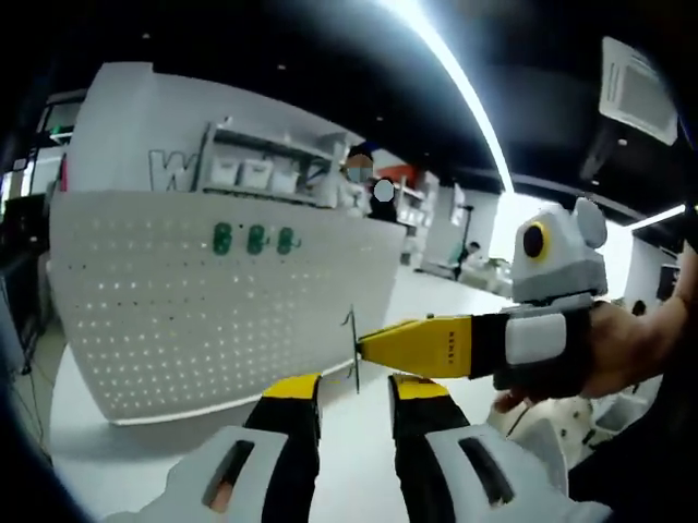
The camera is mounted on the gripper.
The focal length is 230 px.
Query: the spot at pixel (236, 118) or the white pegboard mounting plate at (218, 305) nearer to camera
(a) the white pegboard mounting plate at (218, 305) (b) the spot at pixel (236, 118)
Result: (a) the white pegboard mounting plate at (218, 305)
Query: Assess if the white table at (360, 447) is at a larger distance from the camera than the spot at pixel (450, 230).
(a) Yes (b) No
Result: (b) No
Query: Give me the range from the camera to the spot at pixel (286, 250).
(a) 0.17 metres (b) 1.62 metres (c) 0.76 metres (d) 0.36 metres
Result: (d) 0.36 metres
